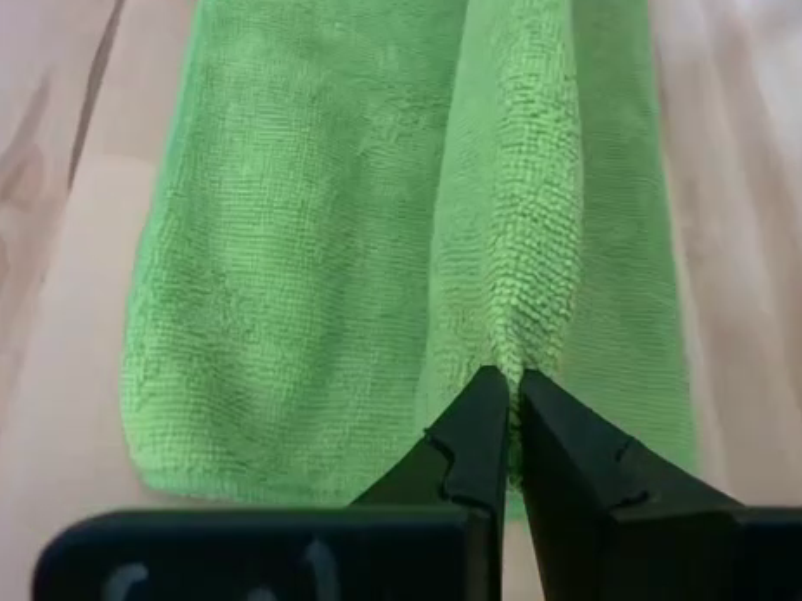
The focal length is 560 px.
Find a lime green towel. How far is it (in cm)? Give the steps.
Position in the image: (406, 234)
Edge pixels: (142, 240), (669, 240)
Size in the image = 669 - 142 = 527 px
Actual size: about 18.7 cm
Distance from the camera = focal length * actual size / size in the image = 560 * 18.7 / 527 = 19.9 cm
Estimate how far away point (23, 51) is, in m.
0.171
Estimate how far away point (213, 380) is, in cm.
14.6
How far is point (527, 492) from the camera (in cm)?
9.1
